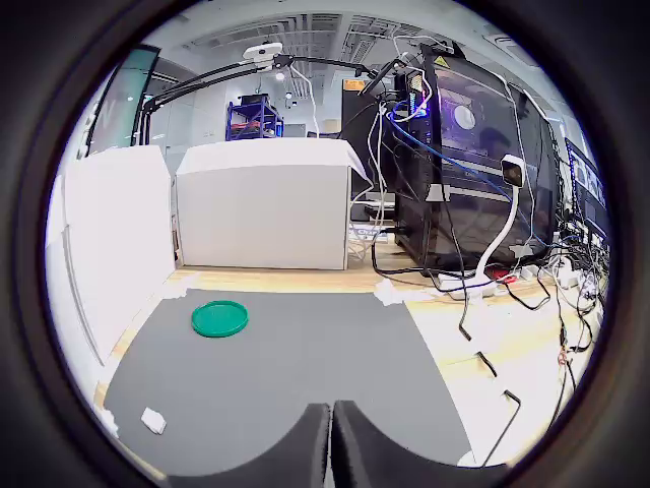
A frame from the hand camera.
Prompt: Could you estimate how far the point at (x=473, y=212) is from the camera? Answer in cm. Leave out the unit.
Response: 48.4

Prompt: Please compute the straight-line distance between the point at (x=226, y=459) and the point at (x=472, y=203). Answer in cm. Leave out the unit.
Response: 55.7

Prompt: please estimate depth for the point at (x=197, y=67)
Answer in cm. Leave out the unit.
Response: 265.3

